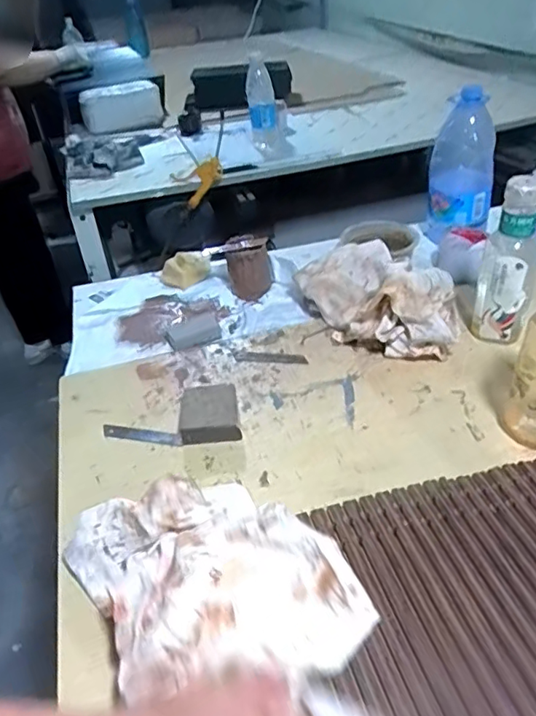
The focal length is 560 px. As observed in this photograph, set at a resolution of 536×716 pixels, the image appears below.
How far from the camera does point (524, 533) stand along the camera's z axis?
0.462 meters

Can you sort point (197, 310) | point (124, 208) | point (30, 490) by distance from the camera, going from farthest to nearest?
point (30, 490) → point (124, 208) → point (197, 310)

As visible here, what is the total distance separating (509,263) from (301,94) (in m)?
1.271

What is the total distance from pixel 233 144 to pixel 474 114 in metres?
0.741

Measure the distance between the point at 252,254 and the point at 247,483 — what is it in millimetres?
390

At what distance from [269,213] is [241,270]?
906 mm

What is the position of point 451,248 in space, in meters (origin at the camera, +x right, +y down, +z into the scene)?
(0.300, -0.179, 0.919)

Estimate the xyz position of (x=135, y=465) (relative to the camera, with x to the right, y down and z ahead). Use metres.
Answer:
(-0.142, 0.116, 0.606)

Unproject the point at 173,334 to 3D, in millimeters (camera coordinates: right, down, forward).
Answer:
(-134, -34, 803)

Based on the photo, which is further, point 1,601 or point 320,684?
point 1,601

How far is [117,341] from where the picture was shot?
2.680 feet

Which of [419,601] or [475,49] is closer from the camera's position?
[419,601]

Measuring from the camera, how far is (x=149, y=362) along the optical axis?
75.8 centimetres

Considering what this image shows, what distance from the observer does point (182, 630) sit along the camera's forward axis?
1.171 feet

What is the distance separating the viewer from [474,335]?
75.1 cm

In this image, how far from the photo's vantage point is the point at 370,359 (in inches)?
28.51

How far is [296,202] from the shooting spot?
1.726 m

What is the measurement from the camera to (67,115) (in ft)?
5.919

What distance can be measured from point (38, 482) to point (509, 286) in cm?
157.7

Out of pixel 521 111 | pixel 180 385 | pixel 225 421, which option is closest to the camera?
pixel 225 421

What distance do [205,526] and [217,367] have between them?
0.961 ft

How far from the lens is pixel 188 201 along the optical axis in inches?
51.31

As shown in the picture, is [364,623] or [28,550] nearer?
[364,623]
